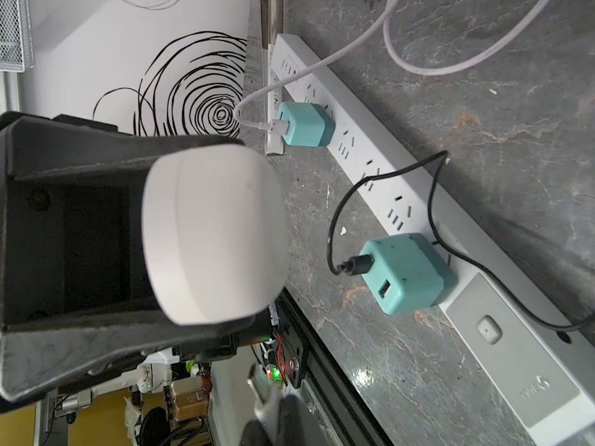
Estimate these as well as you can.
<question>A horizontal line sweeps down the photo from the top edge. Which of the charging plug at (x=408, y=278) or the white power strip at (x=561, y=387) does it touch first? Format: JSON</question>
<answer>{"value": "the charging plug"}</answer>
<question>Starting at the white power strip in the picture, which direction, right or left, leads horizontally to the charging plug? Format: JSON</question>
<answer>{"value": "left"}</answer>
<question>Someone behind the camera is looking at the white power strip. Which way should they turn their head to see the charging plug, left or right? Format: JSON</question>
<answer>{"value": "left"}</answer>
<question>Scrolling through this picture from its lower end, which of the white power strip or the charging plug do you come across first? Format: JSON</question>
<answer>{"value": "the white power strip"}</answer>
